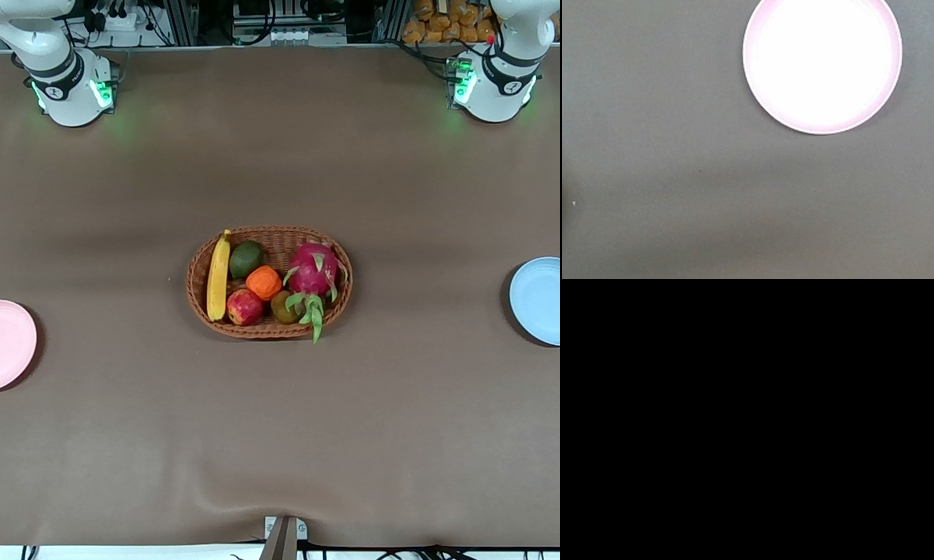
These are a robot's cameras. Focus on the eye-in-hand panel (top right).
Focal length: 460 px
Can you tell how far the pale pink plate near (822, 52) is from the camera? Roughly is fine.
23in.
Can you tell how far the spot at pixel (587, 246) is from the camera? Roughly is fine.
27in.
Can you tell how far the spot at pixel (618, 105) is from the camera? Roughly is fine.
25in.
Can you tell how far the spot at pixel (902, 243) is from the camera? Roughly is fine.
24in.
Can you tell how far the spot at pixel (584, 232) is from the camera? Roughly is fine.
26in.
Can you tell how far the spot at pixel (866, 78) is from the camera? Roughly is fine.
23in.
